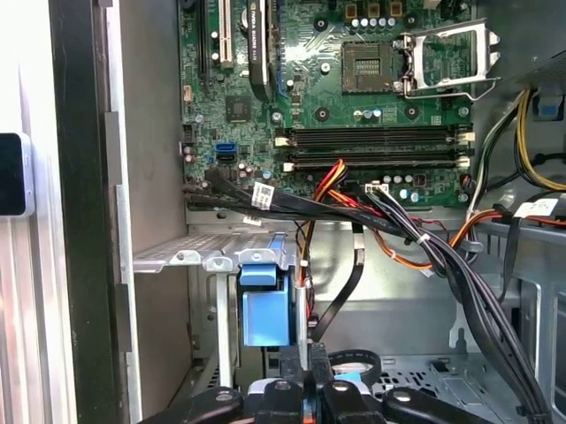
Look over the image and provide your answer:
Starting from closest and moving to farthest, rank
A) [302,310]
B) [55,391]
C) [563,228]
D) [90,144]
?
1. [90,144]
2. [302,310]
3. [563,228]
4. [55,391]

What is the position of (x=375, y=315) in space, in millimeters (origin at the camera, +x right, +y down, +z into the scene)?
(87, 93, 326)

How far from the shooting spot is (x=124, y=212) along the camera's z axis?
155mm

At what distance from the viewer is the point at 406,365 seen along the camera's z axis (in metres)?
0.32

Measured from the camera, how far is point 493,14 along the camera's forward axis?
0.880 ft

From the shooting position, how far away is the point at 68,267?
0.494 ft

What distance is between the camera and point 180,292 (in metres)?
0.30

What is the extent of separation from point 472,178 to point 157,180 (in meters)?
0.26

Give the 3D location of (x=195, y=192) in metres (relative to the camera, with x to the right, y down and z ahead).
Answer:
(-0.067, -0.018, 0.271)

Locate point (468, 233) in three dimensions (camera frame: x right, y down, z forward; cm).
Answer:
(15.0, 1.4, 28.0)

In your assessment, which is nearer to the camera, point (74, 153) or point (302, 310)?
point (74, 153)

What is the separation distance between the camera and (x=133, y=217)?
208 mm

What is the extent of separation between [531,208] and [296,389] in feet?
0.67

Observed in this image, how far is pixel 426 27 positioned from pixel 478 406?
0.30m

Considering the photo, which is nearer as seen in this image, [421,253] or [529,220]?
[529,220]

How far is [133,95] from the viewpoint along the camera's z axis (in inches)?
8.38

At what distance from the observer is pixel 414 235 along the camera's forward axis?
237 millimetres

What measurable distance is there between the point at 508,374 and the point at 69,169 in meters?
0.25

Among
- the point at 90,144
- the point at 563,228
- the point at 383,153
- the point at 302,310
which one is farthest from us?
the point at 383,153

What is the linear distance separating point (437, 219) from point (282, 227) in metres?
0.14

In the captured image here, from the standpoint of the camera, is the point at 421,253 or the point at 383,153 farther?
the point at 421,253

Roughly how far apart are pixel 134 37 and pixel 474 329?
270mm

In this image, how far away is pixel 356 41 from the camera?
29.0cm
